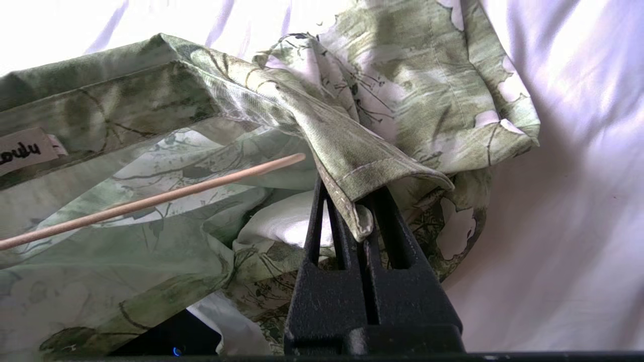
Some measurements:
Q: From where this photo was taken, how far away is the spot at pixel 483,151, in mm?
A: 198 millimetres, roughly.
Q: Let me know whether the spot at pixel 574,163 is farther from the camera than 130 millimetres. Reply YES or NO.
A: YES
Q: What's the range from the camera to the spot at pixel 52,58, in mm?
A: The depth is 371 millimetres.
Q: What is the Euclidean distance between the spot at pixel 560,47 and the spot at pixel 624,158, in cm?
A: They're about 8.8 centimetres apart.
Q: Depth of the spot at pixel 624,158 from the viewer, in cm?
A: It's roughly 21.8 centimetres from the lens.
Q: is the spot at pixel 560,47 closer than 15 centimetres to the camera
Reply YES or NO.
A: NO
